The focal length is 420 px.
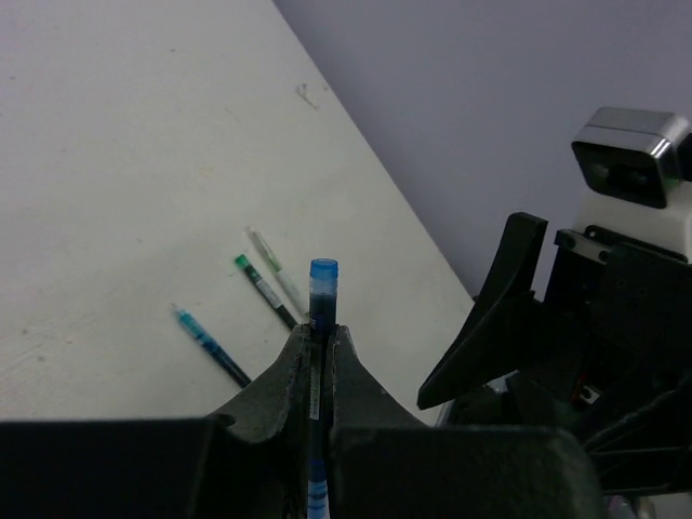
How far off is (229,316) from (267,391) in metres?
0.280

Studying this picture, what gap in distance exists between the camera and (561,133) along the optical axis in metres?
0.619

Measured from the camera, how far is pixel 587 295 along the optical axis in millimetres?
229

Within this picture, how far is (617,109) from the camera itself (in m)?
0.194

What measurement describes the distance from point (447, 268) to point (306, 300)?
0.347m

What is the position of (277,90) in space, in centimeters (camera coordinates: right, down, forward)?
(-10.2, -23.3, 56.6)

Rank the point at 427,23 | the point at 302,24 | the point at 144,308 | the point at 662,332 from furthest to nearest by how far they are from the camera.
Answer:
1. the point at 302,24
2. the point at 427,23
3. the point at 144,308
4. the point at 662,332

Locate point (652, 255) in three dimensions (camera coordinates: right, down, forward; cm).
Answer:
(13.6, -0.3, 18.9)

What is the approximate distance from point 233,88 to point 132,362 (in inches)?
13.71

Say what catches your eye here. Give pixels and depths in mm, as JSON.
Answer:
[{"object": "blue cap", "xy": [323, 283], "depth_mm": 139}]

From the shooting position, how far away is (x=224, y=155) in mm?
434

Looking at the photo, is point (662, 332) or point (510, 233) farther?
point (510, 233)

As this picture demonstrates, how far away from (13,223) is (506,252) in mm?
305

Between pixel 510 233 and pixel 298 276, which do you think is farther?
pixel 298 276

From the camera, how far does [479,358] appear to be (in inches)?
9.33

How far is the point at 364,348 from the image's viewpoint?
18.17 inches

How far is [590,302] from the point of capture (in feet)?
0.730

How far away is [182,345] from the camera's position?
311 millimetres
